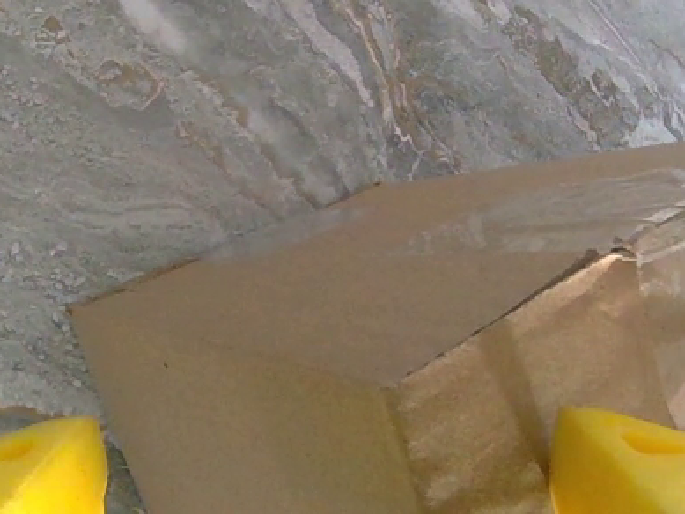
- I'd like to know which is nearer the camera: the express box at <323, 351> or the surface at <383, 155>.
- the express box at <323, 351>
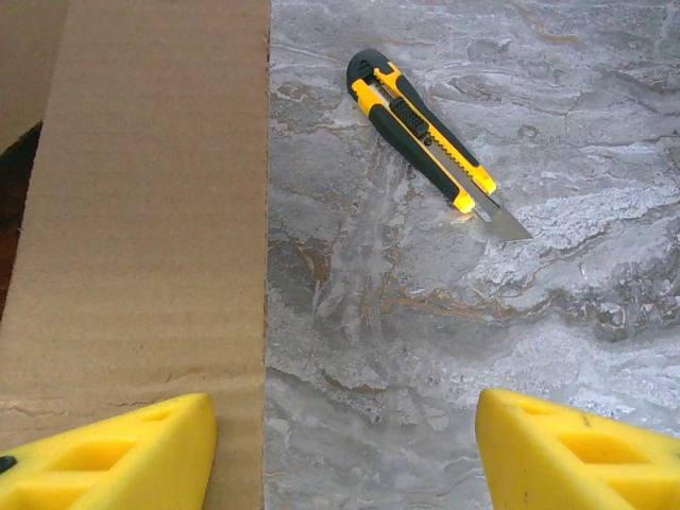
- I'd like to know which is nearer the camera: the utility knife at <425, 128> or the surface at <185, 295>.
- the surface at <185, 295>
